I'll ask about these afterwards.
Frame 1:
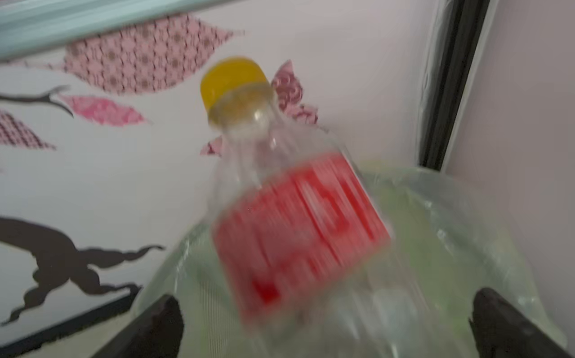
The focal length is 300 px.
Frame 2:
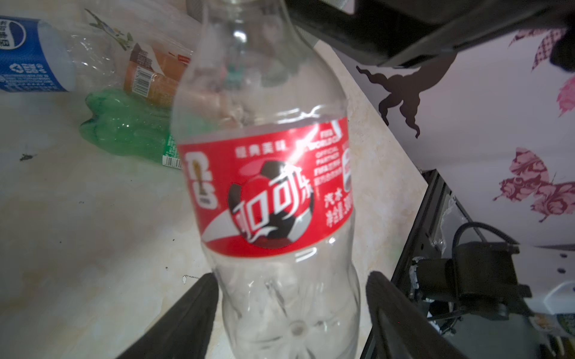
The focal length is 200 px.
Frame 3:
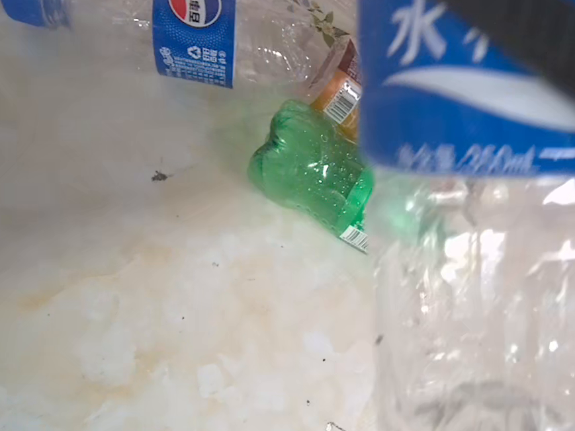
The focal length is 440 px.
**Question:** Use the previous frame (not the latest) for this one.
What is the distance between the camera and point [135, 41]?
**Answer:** 23.1 cm

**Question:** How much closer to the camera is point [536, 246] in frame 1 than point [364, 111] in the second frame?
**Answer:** 11.4 cm

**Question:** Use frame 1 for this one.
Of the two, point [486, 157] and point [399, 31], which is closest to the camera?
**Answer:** point [399, 31]

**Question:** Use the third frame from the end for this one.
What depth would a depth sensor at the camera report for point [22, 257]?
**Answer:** 48.5 cm

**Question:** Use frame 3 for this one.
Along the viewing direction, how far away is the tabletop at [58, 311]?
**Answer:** 27.6 cm

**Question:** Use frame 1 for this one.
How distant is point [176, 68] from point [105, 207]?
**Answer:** 23.1 cm

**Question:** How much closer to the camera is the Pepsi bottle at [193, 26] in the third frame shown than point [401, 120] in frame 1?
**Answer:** 21.4 cm

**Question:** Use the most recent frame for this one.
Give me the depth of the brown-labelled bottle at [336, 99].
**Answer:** 29.4 cm

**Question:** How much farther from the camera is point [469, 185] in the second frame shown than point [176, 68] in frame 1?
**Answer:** 19.9 cm

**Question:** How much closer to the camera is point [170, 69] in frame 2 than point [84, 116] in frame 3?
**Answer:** 9.1 cm

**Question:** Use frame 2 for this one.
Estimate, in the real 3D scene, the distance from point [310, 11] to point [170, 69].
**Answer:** 20.0 cm

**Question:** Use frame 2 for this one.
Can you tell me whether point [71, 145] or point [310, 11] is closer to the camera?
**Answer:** point [310, 11]

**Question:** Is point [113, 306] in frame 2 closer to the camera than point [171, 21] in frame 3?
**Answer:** yes

